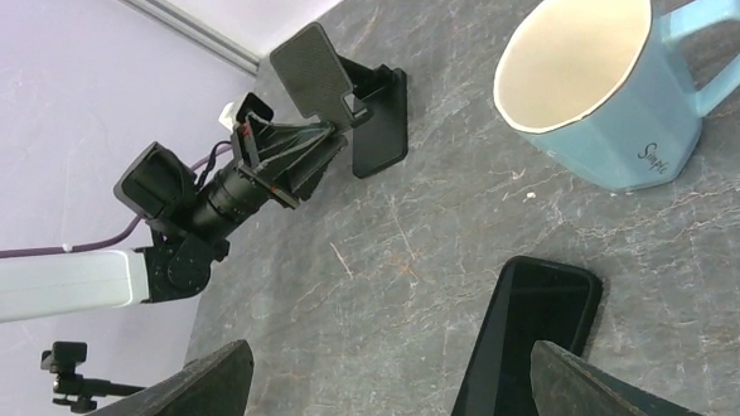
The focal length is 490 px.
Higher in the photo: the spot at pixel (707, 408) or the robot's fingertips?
the robot's fingertips
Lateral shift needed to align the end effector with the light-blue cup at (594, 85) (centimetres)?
10.7 cm to the right
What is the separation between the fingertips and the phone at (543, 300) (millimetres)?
206 mm
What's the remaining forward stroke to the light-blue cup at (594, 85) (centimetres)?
16.4 cm
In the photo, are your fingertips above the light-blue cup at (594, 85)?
no
